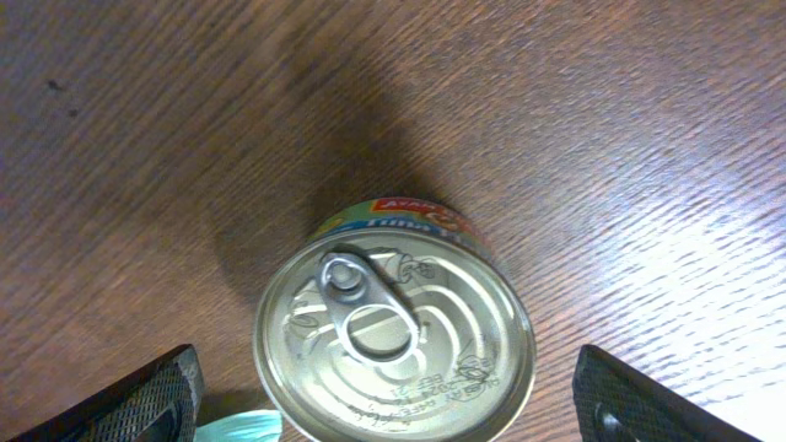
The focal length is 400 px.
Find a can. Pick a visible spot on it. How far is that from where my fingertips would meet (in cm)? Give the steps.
Where the fingertips would meet: pixel (388, 366), depth ≈ 9.5 cm
Can: pixel (394, 337), depth ≈ 10.4 cm
Ahead = object depth − fingertip depth = 10.4 − 9.5 = 0.9 cm
Right of the fingertips ≈ 0.2 cm
Down from the fingertips ≈ -0.4 cm
Straight-line distance = √(ahead² + right² + down²) = √(0.9² + 0.2² + (-0.4)²) = 1.0 cm
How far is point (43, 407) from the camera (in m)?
0.174
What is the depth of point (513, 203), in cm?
12.2
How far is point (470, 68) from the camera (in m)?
0.111
